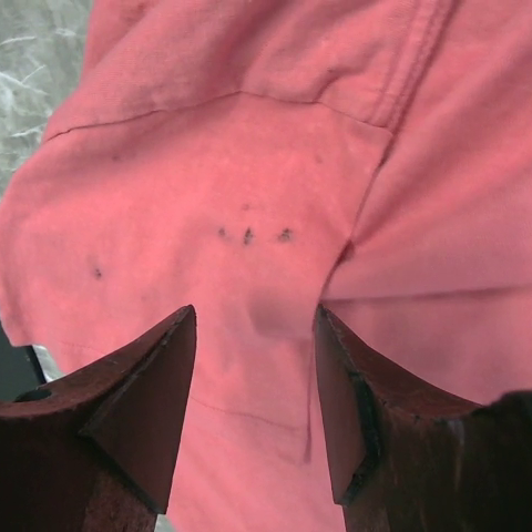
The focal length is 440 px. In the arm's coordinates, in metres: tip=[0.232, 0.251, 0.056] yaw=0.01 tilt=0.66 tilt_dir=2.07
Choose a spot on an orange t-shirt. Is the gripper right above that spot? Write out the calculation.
Orange t-shirt: pixel (397, 163)
Going straight down, the gripper lands at: (282, 288)
Offset right in the image ~ 0.040 m
Offset up in the image ~ 0.050 m
Image right, in the arm's axes = (cos(yaw), sin(yaw)) = (cos(0.01), sin(0.01)) = (1.000, 0.010)
Image up, in the arm's axes = (-sin(yaw), cos(yaw)) = (-0.010, 1.000)
Move = offset right * image right + offset up * image up = 0.040 * (1.000, 0.010) + 0.050 * (-0.010, 1.000) = (0.040, 0.050) m
Goal = tip + move = (0.232, 0.251) + (0.040, 0.050) = (0.272, 0.301) m
Length of the move = sqrt(0.040**2 + 0.050**2) = 0.064 m
Lined up (within 0.02 m)? 0.064 >= 0.02, so no
